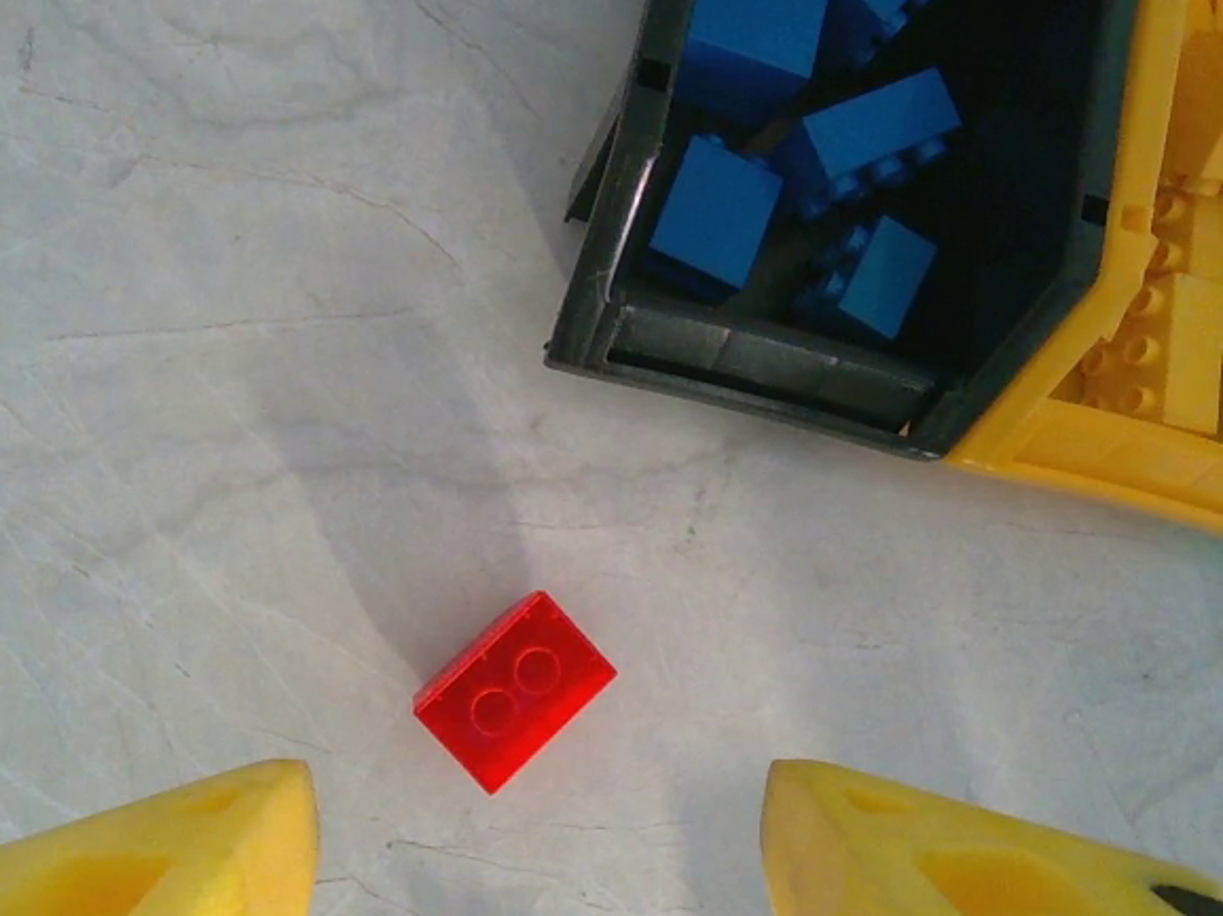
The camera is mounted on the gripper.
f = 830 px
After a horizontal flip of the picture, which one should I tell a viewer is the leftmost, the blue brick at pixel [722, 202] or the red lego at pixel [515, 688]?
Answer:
the blue brick
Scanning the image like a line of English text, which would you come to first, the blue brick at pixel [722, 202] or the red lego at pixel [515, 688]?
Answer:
the red lego
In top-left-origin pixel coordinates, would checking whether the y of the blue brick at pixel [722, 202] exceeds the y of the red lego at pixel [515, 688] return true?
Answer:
no
